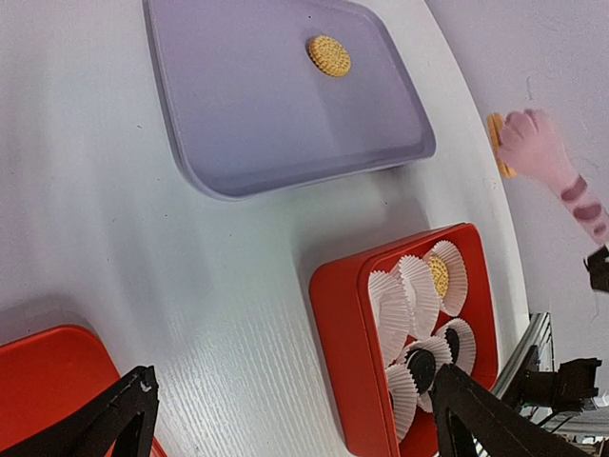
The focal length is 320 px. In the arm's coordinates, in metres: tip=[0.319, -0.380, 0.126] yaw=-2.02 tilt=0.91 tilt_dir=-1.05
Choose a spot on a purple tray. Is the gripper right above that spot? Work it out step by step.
Purple tray: pixel (247, 142)
Spot straight below the gripper: (187, 348)
Error right in the picture ≈ 0.033 m
Error up in the picture ≈ 0.146 m
Picture right, in the arm's axes = (cos(yaw), sin(yaw)) = (cos(-2.02), sin(-2.02)) = (-0.434, -0.901)
Picture up, in the arm's axes = (-sin(yaw), cos(yaw)) = (0.901, -0.434)
Move = error right * picture right + error up * picture up = 0.033 * (-0.434, -0.901) + 0.146 * (0.901, -0.434) = (0.117, -0.093) m
Goal = tip + move = (0.319, -0.380) + (0.117, -0.093) = (0.436, -0.473) m
Length of the move = sqrt(0.117^2 + (-0.093)^2) = 0.149 m
Lined up (within 0.02 m)? 0.149 >= 0.02, so no
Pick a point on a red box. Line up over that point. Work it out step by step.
Red box: pixel (343, 352)
Spot straight below the gripper: (187, 348)
Error right in the picture ≈ 0.105 m
Error up in the picture ≈ -0.005 m
Picture right, in the arm's axes = (cos(yaw), sin(yaw)) = (cos(-2.02), sin(-2.02)) = (-0.434, -0.901)
Picture up, in the arm's axes = (-sin(yaw), cos(yaw)) = (0.901, -0.434)
Move = error right * picture right + error up * picture up = 0.105 * (-0.434, -0.901) + (-0.005) * (0.901, -0.434) = (-0.050, -0.092) m
Goal = tip + move = (0.319, -0.380) + (-0.050, -0.092) = (0.269, -0.472) m
Length of the move = sqrt((-0.050)^2 + (-0.092)^2) = 0.105 m
Lined up before the move (within 0.02 m)? 0.105 >= 0.02, so no
